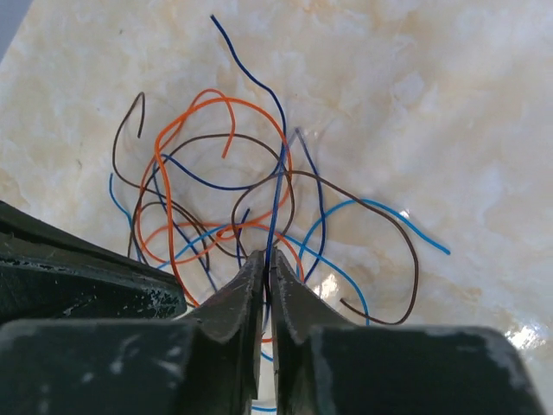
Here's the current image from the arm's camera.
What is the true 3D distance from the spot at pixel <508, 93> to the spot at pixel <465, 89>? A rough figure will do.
19 millimeters.
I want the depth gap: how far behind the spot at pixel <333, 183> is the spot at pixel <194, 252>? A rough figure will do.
37 millimeters.
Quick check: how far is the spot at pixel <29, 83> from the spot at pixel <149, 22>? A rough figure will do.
142 millimeters.
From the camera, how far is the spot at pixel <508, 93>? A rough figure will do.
162 millimeters.
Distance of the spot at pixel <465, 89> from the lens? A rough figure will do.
169 millimeters.
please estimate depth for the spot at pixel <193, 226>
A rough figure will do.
233 millimeters.
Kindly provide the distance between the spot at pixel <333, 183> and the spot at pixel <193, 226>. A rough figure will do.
100 millimeters.
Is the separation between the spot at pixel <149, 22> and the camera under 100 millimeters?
No.
